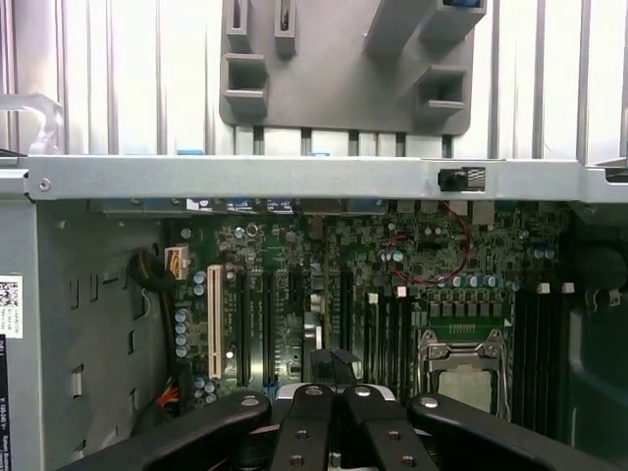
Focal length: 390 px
What's the depth to point (x=495, y=91) in inches? Digits only.

12.9

From the camera's viewpoint, is point (x=45, y=255) closer in than point (x=587, y=235)?

yes

From this vantage point, how far off is point (x=450, y=214) in inches? Digits only.

11.4

need distance point (x=495, y=91) to point (x=45, y=255)
Answer in inches. Digits only.

13.5

Depth reading at point (x=177, y=158) in inches? Digits only.

5.9

Tell me: point (x=71, y=421) or point (x=276, y=91), which is nearer the camera?

point (x=71, y=421)

